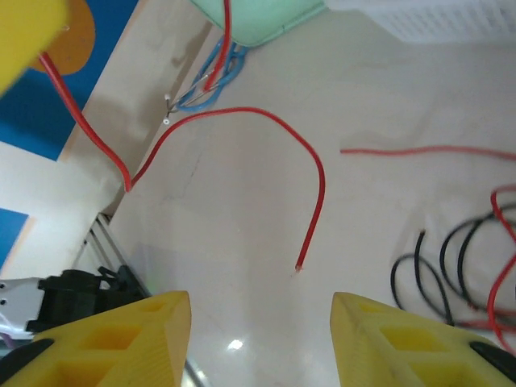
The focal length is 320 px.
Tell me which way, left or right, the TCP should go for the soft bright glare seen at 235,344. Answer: left
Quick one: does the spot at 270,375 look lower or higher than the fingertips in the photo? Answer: Lower
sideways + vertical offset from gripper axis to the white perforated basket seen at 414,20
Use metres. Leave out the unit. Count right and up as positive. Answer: 0.132, 0.084
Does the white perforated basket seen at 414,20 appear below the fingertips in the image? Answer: Nope
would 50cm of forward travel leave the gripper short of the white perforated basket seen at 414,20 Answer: Nope
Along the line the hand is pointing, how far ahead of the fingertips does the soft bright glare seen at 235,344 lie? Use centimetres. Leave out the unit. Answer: 17.2
